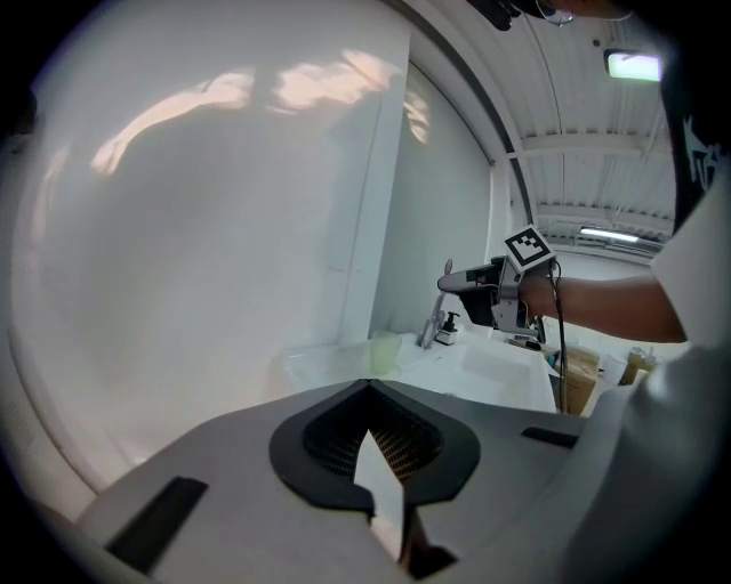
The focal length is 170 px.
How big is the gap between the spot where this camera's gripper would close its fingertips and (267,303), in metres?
0.302

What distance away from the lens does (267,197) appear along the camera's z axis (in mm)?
287

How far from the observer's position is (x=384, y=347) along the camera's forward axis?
1.385 ft

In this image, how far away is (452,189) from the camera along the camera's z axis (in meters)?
0.990

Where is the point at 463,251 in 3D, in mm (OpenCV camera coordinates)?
(731, -304, 1196)

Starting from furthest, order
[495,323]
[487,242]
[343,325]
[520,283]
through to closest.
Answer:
[487,242] > [343,325] > [495,323] > [520,283]

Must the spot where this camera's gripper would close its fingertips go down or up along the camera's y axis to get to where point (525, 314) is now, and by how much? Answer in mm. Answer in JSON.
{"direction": "up", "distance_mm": 21}

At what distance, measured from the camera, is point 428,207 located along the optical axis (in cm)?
84.0

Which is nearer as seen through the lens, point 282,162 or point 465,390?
point 282,162

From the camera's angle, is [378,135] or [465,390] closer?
[378,135]

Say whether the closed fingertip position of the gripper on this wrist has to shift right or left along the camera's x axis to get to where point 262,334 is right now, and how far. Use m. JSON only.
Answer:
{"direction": "left", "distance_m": 0.229}

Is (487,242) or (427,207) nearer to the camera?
(427,207)

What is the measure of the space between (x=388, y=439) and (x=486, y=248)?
2054 mm

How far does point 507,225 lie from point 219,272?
2298 mm

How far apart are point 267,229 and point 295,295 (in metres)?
0.148

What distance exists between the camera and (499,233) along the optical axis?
5.085ft

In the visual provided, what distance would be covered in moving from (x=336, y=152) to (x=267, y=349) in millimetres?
487

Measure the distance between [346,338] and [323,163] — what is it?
1.450 feet

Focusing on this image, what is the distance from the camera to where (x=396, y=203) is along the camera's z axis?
69.0 centimetres

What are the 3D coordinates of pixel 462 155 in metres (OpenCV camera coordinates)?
(0.751, -1.076, 1.050)

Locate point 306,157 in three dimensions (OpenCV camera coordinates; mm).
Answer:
(-133, -294, 312)

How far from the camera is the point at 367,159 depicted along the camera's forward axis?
1.307 ft

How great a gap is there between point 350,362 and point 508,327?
0.360 m

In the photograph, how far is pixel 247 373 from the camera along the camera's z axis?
312 mm

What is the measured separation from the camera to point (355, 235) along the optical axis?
16.63 inches

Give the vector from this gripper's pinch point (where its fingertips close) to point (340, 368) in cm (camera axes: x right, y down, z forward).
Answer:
(-7.3, 14.1, 29.5)

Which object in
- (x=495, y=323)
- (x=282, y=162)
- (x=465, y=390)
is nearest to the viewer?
(x=495, y=323)
